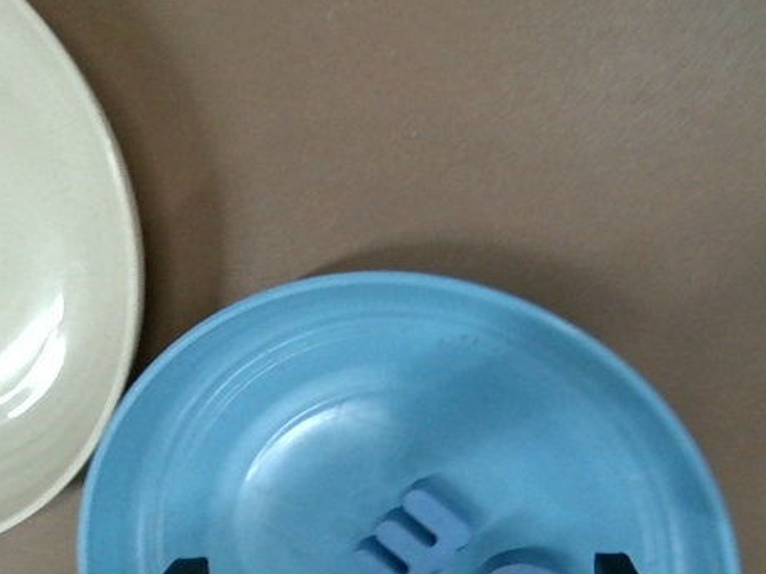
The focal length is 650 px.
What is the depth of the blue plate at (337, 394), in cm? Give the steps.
True size ≈ 18.5 cm
Edge pixels: (85, 501), (721, 501)
Apparent size = 721 − 85 = 636 px
Depth = focal length × true size ÷ apparent size = 650 × 18.5 ÷ 636 = 18.9 cm
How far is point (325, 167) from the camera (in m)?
0.20
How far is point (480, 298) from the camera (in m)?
0.17
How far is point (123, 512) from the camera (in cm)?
20.5
